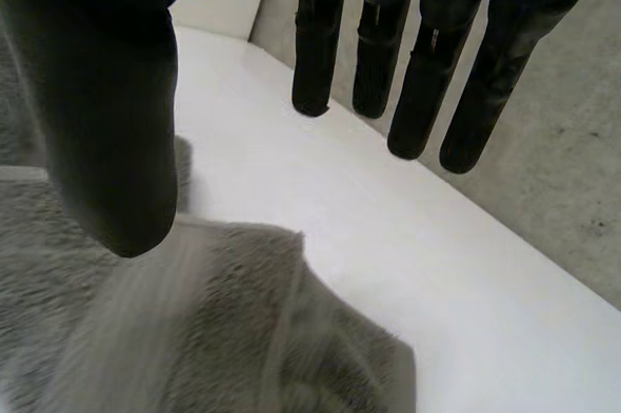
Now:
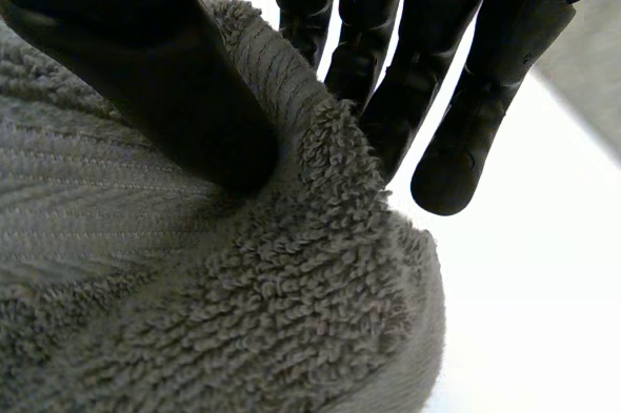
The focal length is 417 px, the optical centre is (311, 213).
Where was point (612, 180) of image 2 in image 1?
[552, 274]
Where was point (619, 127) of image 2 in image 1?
[544, 227]
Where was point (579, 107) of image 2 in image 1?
[508, 214]
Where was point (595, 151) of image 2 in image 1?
[531, 251]
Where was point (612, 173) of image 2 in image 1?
[550, 268]
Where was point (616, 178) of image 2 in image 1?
[555, 271]
